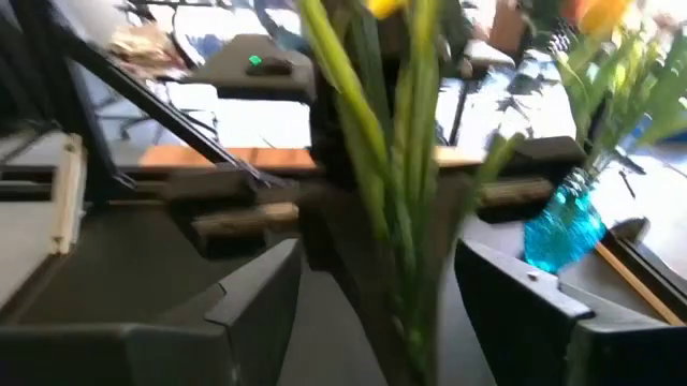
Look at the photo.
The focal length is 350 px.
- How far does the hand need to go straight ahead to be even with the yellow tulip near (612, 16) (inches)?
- Something like 9.3 inches.
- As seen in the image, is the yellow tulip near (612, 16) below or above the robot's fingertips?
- In the image, the yellow tulip near (612, 16) is above the robot's fingertips.
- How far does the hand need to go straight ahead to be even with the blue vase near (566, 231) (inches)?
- Something like 10.6 inches.
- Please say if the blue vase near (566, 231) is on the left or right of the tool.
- From what I can see, right.
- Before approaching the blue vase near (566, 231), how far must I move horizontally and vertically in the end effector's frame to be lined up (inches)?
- The gripper should go 9.5 inches to the right and 5.1 inches down.
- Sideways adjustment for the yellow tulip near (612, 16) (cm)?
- Around 21.6 centimeters to the right.
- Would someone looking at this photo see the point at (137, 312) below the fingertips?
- Yes.
